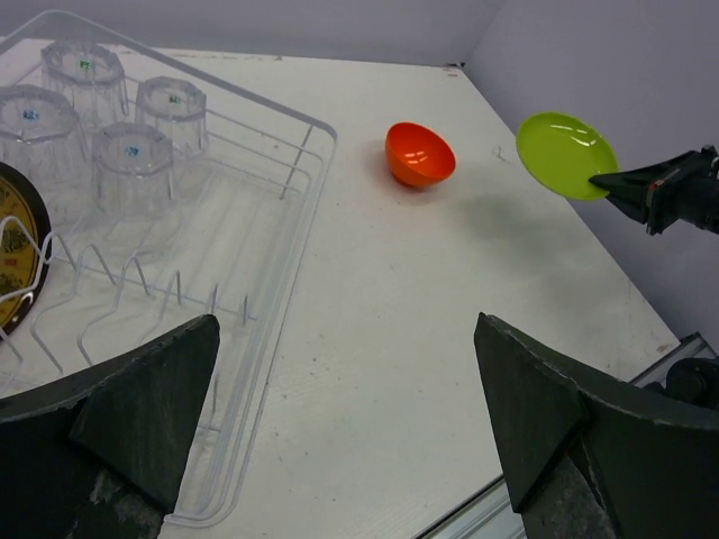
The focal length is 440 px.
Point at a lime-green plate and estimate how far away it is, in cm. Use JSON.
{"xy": [563, 151], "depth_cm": 61.4}
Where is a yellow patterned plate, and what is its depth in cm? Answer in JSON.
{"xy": [20, 201], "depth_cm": 34.2}
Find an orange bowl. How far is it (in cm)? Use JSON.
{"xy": [420, 157], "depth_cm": 67.5}
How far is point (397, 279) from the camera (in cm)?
55.4
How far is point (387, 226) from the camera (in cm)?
60.0
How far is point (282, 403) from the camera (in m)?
0.414
